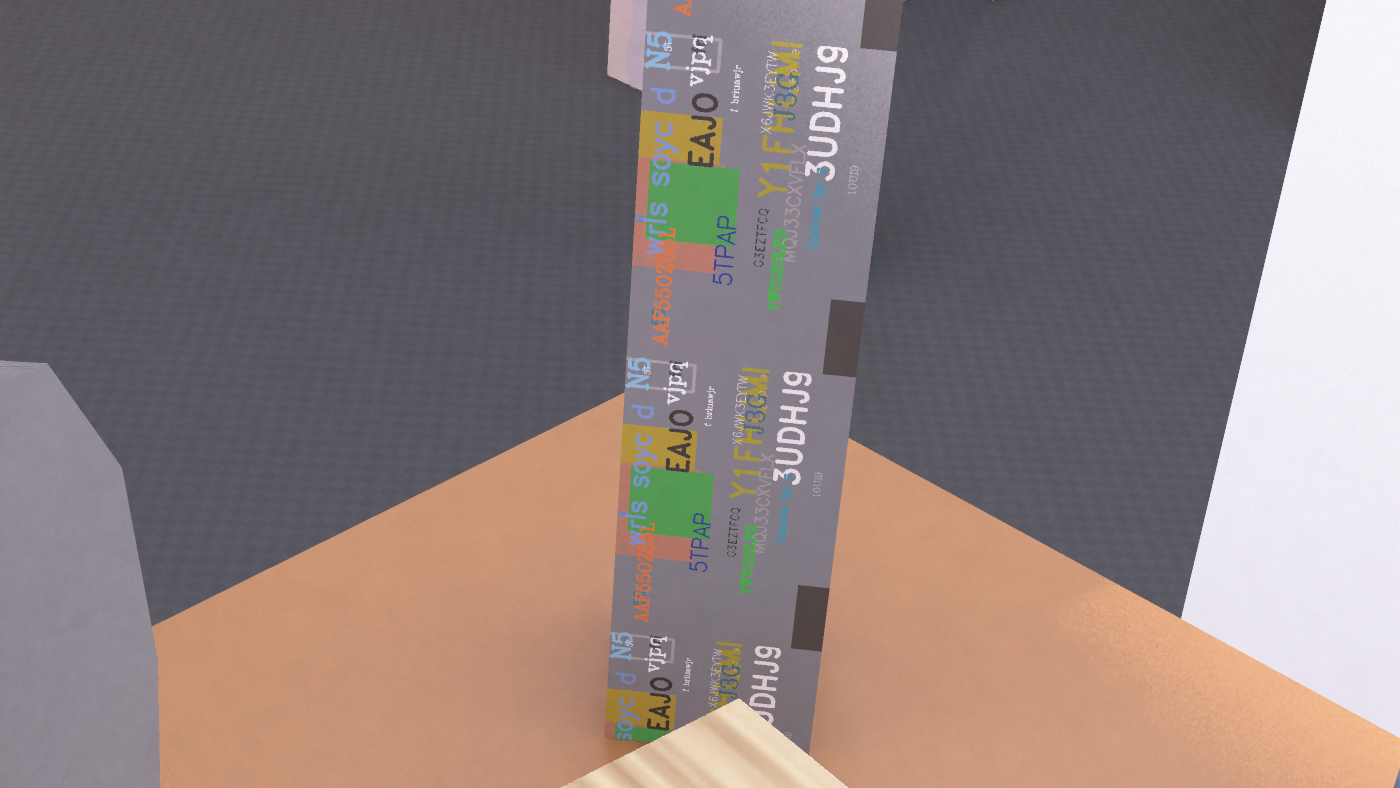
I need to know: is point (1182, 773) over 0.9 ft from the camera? yes
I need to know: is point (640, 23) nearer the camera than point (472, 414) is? no
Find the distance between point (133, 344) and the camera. It's roughly 6.2 ft from the lens.
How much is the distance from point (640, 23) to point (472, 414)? It comes to 2.3 ft.
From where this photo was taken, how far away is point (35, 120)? Roughly 7.4 ft.
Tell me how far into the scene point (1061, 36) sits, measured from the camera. 8.7 ft from the camera.
